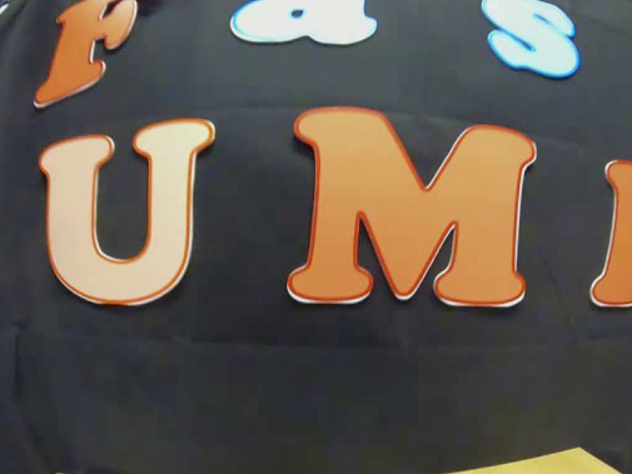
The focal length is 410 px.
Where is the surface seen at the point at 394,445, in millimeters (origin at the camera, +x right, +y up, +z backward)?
(135, -399, -583)

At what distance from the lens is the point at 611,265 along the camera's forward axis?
579 millimetres

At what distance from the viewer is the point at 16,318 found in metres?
0.542

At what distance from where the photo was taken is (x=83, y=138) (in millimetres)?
561

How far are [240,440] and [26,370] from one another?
16.37 inches

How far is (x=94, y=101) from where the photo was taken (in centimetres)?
57.2

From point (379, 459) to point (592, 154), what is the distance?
0.733m

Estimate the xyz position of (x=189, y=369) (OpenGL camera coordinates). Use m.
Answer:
(-0.197, -0.222, -0.558)

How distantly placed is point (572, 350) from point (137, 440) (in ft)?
2.642

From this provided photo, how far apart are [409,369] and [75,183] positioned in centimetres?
63.3

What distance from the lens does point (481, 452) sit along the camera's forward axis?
1.956ft

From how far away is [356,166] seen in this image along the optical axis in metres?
0.557

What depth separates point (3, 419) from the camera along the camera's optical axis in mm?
501

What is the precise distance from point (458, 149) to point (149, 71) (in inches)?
19.98

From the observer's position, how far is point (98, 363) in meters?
0.549

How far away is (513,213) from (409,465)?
1.724 feet

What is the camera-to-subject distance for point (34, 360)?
1.769 feet

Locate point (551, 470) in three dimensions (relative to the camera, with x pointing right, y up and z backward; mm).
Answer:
(473, -498, -559)
